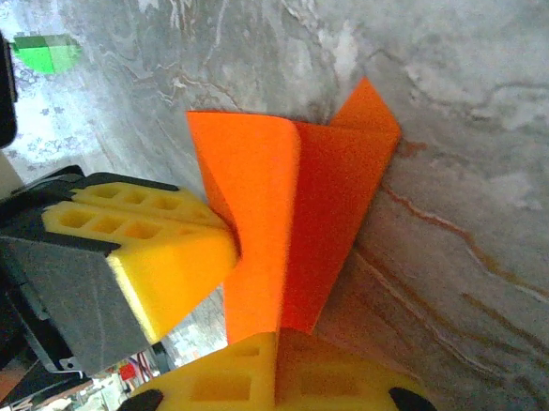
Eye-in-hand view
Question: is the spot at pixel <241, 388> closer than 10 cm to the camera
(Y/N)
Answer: Y

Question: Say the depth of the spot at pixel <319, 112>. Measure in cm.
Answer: Around 7.8 cm

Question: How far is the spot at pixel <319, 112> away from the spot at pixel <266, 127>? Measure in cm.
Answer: Around 2.0 cm

